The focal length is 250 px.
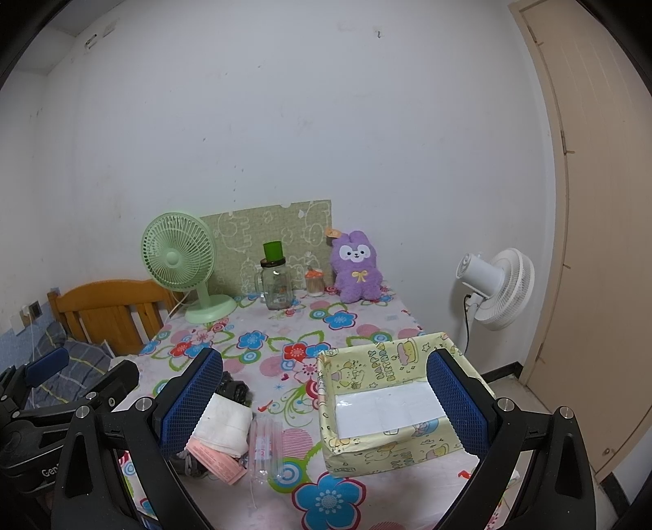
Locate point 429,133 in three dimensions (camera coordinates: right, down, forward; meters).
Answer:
(0.356, -0.489, 0.688)

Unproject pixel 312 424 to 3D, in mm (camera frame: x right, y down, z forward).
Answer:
(-16, 214, 327)

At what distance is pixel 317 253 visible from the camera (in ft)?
2.644

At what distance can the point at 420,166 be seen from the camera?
0.727 m

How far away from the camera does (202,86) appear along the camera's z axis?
1.898 feet

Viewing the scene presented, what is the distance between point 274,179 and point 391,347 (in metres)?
0.606

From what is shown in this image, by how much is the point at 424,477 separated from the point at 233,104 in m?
0.980

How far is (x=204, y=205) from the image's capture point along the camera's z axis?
724 mm

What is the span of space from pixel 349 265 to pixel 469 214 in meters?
0.510

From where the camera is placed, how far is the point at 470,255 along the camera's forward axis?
0.695 metres

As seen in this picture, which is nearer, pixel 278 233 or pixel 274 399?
pixel 274 399

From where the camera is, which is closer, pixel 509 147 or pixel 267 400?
pixel 267 400

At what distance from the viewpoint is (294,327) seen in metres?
0.600

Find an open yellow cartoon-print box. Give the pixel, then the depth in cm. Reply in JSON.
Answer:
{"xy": [367, 367], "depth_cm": 34.5}

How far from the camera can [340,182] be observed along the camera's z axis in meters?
0.735

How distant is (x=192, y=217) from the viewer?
1.765 feet

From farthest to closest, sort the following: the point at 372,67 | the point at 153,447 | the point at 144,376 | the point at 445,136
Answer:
the point at 445,136 > the point at 372,67 > the point at 144,376 > the point at 153,447

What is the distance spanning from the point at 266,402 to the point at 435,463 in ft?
0.915
